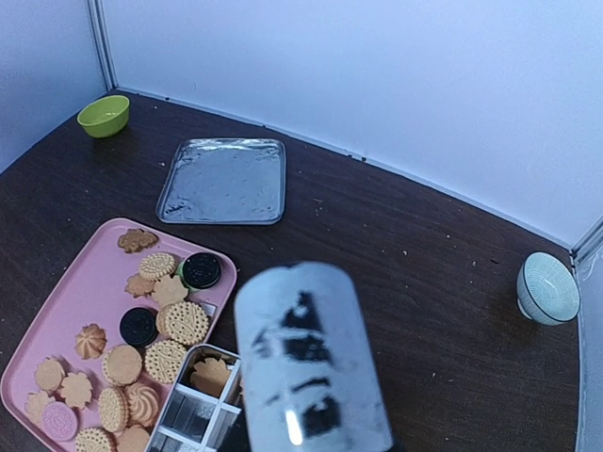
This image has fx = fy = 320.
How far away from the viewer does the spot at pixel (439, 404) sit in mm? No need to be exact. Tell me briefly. The depth is 294 mm.
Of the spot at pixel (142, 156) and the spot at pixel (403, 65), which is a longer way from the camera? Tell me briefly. Probably the spot at pixel (142, 156).
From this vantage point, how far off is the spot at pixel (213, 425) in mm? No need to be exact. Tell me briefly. 225 mm.
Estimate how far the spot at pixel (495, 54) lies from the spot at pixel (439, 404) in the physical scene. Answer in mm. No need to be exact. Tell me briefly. Straight line: 464 mm.
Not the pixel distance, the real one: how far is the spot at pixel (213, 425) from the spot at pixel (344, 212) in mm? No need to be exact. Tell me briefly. 334 mm
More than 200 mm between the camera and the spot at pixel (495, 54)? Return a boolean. true
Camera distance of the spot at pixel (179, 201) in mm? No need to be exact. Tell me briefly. The depth is 446 mm.
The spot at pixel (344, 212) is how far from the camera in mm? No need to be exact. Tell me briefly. The camera is 467 mm from the spot at pixel (344, 212).
